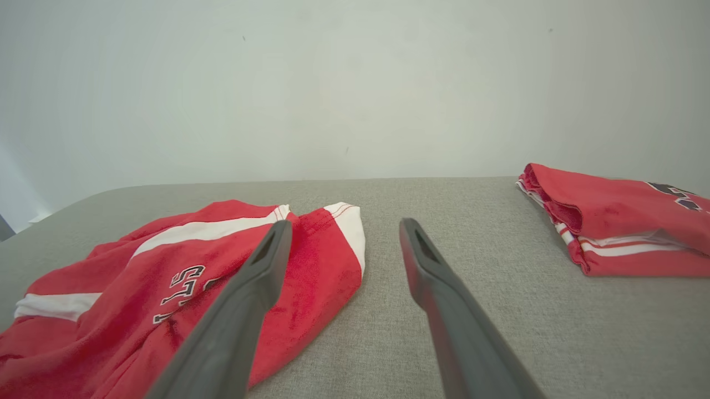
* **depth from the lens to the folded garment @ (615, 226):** 23 cm
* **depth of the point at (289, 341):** 18 cm
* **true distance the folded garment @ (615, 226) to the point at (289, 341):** 28 cm
